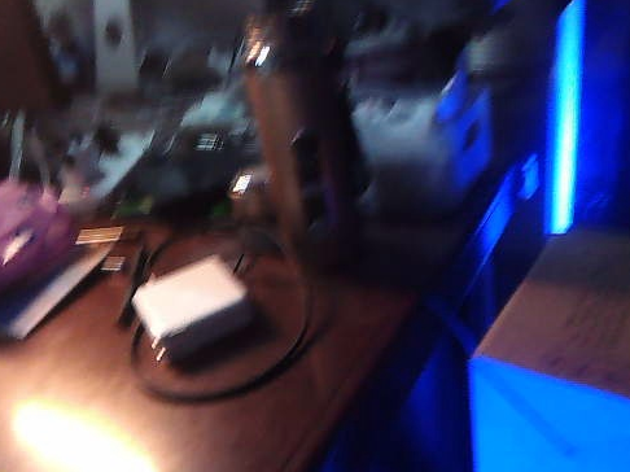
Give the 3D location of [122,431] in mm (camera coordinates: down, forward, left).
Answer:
(133, 391, 131)

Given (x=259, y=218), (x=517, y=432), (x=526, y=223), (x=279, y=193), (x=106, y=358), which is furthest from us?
(x=526, y=223)

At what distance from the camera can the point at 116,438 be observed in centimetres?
38.5

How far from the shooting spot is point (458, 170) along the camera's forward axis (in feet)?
1.882

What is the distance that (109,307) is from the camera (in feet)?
1.762

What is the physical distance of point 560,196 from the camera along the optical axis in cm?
69.1

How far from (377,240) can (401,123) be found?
4.39 inches

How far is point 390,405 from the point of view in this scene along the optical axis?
1.361 feet

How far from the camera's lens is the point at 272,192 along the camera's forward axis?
53.3 cm

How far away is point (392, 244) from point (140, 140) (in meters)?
0.505

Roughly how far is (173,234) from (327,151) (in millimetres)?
251

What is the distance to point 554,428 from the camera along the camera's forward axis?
34.5 cm

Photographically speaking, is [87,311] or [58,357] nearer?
[58,357]

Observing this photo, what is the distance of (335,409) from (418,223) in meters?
0.248

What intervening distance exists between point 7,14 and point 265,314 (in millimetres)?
459

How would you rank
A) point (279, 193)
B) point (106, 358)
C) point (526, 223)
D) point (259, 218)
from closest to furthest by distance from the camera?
point (106, 358) → point (279, 193) → point (259, 218) → point (526, 223)

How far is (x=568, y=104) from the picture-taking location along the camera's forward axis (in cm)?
64.5

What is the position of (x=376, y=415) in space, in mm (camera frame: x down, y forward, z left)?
(122, 397, -42)

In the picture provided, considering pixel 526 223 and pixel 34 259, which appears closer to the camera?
pixel 34 259

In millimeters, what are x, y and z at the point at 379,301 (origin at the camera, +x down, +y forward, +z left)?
(52, 472, -51)

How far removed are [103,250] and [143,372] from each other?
221mm

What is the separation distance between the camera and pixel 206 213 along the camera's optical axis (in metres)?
0.677
